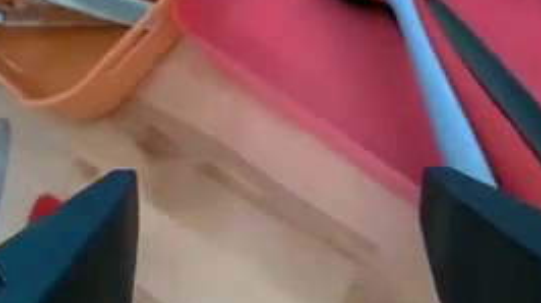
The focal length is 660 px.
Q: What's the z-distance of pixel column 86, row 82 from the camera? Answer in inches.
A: About 15 inches
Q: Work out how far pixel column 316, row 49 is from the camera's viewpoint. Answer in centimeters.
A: About 45 centimeters
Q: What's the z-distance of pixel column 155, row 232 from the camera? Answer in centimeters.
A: About 42 centimeters
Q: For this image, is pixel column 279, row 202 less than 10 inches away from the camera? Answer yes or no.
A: No
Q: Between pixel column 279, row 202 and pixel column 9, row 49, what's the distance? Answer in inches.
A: About 9 inches
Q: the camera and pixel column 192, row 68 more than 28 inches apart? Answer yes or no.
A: No
